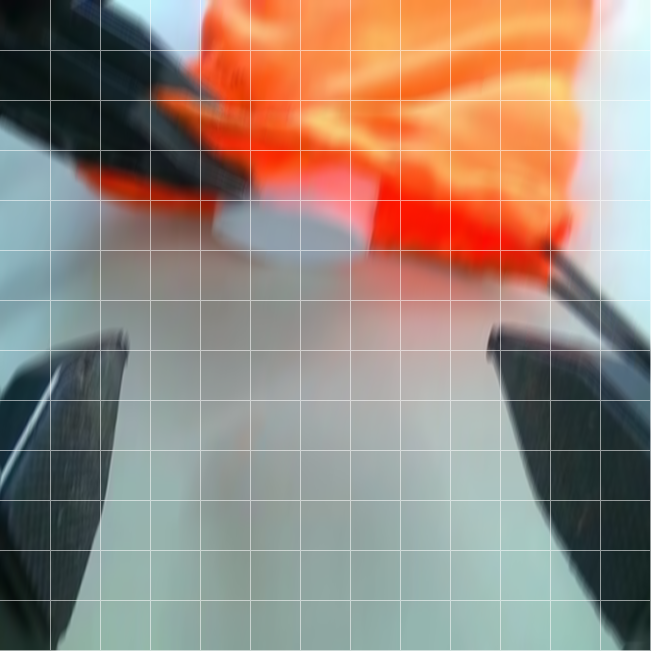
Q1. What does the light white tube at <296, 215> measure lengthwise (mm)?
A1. 42 millimetres

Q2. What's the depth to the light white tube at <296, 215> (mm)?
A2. 136 millimetres

